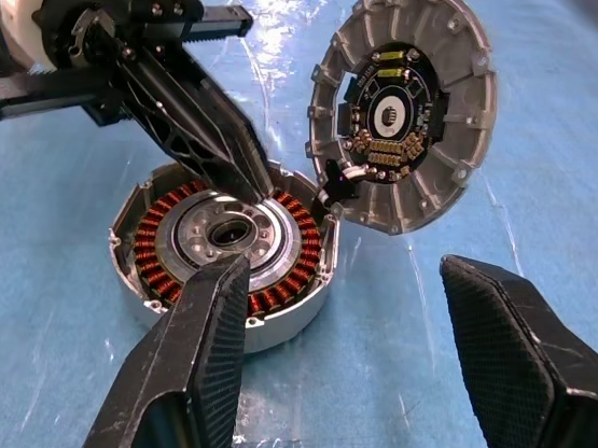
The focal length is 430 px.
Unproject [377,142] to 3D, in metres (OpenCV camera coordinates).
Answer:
(0.032, -0.032, 0.169)

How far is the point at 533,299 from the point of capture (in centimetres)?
7.5

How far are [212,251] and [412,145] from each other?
0.286 ft

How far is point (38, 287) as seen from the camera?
0.179 m

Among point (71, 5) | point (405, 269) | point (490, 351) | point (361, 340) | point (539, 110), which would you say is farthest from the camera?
point (539, 110)

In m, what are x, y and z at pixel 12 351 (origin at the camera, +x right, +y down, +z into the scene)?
(-0.110, 0.049, 0.159)

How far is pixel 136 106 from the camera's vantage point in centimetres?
16.3

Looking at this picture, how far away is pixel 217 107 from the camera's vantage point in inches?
6.26

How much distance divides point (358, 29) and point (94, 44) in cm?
10.1

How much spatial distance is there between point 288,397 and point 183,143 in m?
0.104

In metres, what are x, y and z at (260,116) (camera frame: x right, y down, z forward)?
(-0.026, -0.072, 0.285)

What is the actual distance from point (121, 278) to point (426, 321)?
0.429ft

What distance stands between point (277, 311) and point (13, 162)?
17.8cm

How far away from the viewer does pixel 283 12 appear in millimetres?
401

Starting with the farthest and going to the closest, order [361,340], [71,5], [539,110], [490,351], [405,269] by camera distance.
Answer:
[539,110] > [405,269] > [361,340] > [71,5] > [490,351]

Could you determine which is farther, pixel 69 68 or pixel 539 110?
pixel 539 110

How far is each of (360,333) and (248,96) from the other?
0.625ft

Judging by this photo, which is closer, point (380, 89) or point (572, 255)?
point (380, 89)

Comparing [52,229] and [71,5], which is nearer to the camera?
[71,5]

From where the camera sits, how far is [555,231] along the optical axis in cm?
24.5

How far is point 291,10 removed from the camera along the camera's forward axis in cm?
40.7

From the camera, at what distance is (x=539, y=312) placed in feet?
0.235

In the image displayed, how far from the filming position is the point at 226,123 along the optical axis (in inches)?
6.23
